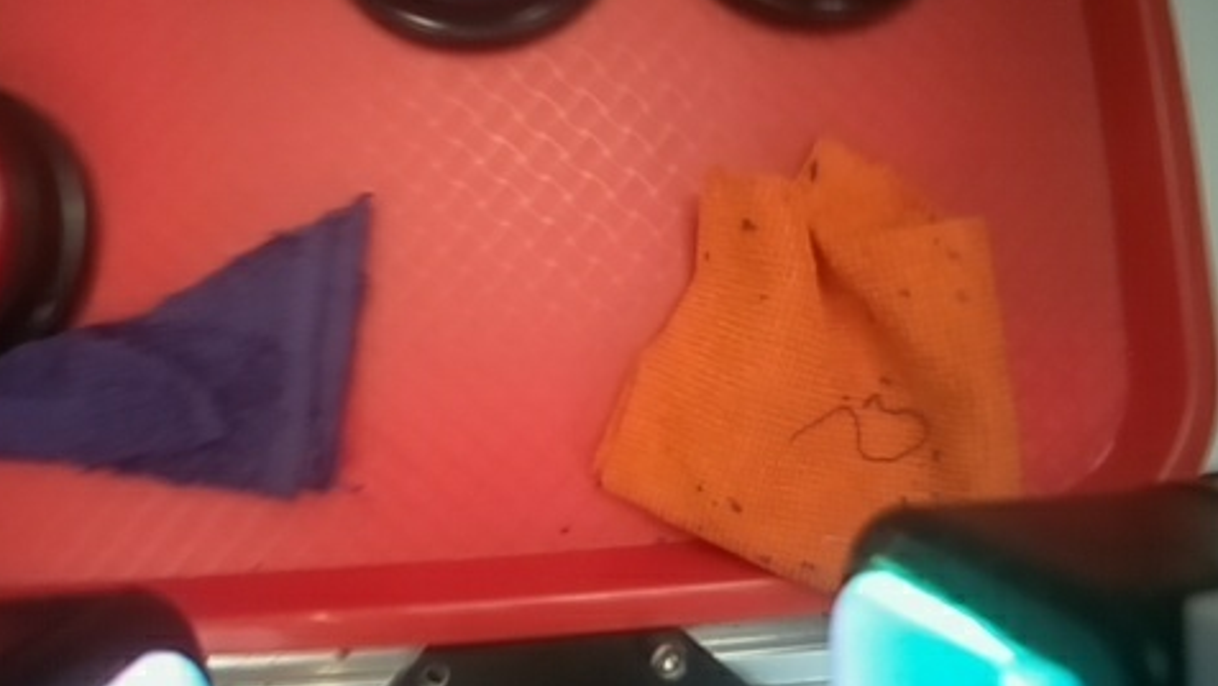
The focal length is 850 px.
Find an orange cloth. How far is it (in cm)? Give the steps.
Position in the image: (817, 390)
Edge pixels: (679, 307), (1018, 446)
Apparent size = sqrt((1018 - 679)^2 + (446 - 307)^2) = 366 px
Real size ≈ 8.5 cm
Depth = focal length * real size / apparent size = 850 * 8.5 / 366 = 19.7 cm
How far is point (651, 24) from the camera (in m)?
0.233
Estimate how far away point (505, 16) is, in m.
0.222
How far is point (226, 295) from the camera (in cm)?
22.0
